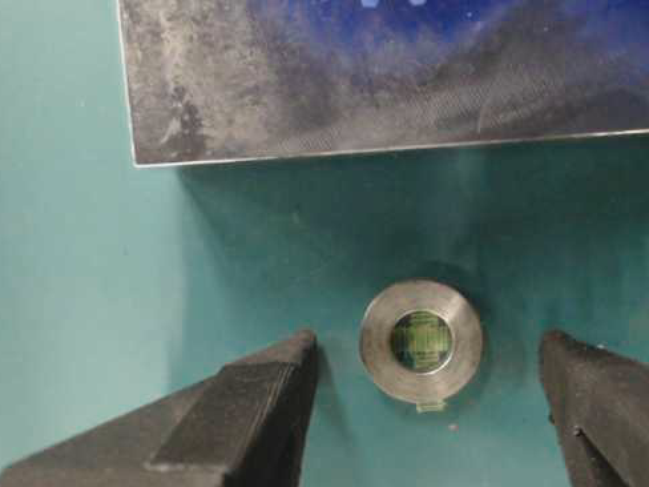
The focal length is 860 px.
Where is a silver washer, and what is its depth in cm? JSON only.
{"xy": [423, 389], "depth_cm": 16.8}
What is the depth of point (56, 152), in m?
0.16
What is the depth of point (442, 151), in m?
0.16
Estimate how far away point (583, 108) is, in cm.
14.0
